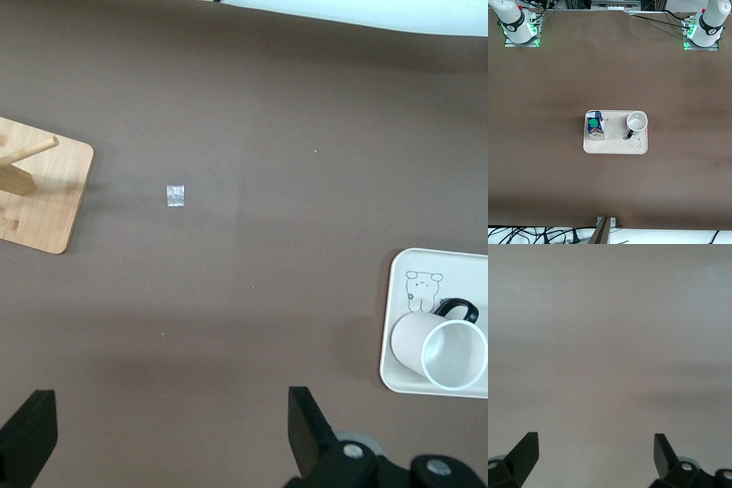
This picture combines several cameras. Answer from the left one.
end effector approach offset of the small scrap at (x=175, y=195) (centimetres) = 41.0
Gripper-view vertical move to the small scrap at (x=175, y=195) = up
